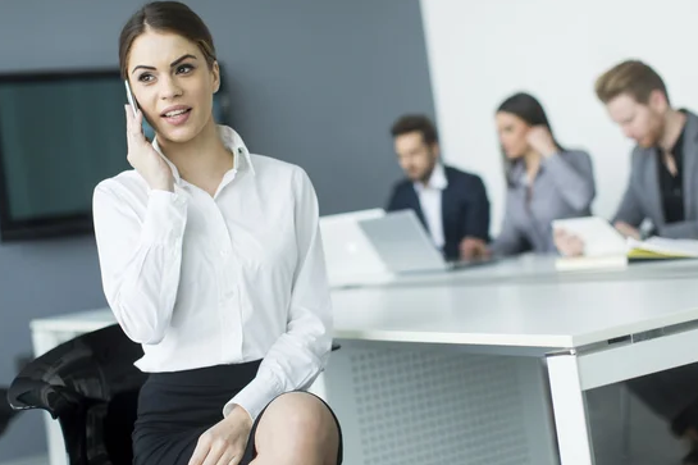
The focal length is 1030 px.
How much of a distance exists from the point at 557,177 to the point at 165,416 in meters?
3.77

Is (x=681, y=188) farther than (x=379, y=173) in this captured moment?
No

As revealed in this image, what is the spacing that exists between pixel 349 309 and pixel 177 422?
982 millimetres

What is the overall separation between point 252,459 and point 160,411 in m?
0.29

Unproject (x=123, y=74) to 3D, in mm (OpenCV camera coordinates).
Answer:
(-444, -310, 2029)

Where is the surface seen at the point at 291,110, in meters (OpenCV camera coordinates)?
(-0.33, -0.70, 5.90)

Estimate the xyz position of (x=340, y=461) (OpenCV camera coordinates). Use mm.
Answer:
(-16, 401, 1804)

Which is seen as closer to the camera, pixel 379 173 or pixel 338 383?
pixel 338 383

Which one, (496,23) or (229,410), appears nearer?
(229,410)

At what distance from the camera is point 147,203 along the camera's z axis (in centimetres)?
198

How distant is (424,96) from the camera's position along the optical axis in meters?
6.47

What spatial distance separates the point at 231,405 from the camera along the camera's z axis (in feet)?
6.12

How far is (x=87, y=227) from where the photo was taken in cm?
506

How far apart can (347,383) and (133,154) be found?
863 mm

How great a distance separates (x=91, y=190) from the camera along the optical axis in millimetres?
5083

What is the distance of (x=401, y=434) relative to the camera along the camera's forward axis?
8.73 feet

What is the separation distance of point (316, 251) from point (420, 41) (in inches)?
180

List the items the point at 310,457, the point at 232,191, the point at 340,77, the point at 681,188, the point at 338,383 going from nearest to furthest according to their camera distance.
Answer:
1. the point at 310,457
2. the point at 232,191
3. the point at 338,383
4. the point at 681,188
5. the point at 340,77

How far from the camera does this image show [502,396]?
3032mm

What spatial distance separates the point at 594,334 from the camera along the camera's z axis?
5.68ft

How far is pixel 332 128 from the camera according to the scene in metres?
6.05

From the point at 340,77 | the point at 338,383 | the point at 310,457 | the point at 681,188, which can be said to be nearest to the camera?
the point at 310,457

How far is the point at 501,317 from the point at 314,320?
0.42 metres
